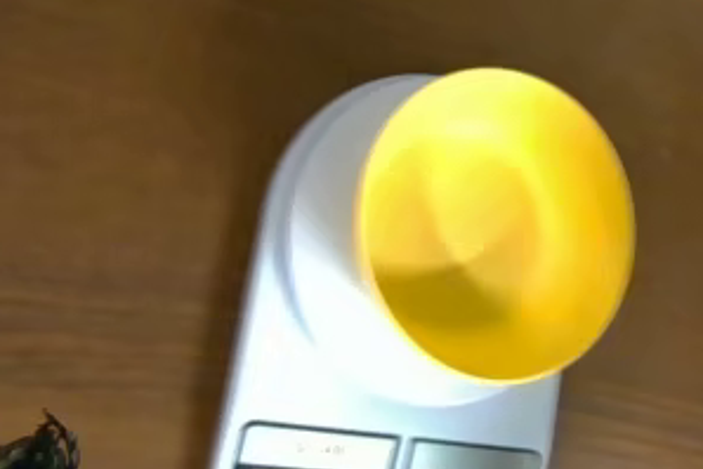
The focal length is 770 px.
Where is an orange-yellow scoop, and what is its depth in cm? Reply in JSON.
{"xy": [496, 213], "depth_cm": 33.9}
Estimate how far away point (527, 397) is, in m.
0.358
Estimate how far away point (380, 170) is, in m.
0.291
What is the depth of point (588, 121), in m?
0.311
